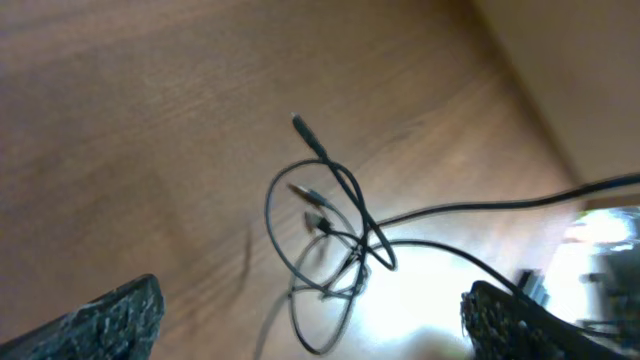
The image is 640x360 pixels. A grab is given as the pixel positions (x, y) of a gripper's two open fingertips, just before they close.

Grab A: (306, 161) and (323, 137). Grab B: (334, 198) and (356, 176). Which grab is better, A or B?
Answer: A

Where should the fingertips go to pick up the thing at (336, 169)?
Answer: [[303, 161], [331, 147]]

